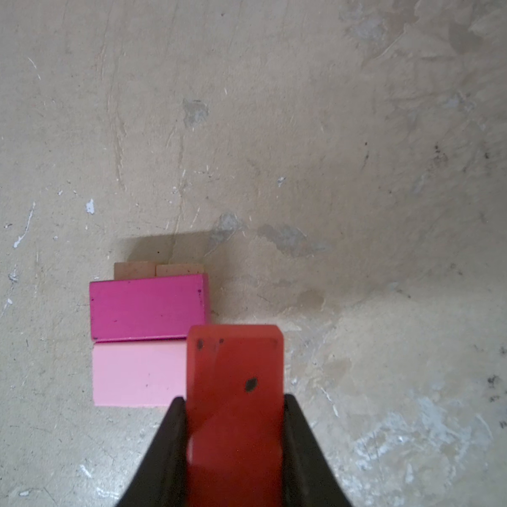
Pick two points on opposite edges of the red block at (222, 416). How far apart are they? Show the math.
Physical span ≈ 2.9 cm
Edges: (187, 416), (283, 416)
Span in pixels = 283 − 187 = 96 px
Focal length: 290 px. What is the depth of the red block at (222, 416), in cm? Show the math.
Depth = focal length × physical span ÷ span in pixels = 290 × 2.9 ÷ 96 = 8.8 cm
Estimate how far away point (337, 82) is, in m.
0.17
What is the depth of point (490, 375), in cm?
14.8
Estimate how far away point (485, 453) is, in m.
0.15
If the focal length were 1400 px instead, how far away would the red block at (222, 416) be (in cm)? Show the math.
Depth = focal length × physical span ÷ span in pixels = 1400 × 2.9 ÷ 96 = 42.3 cm
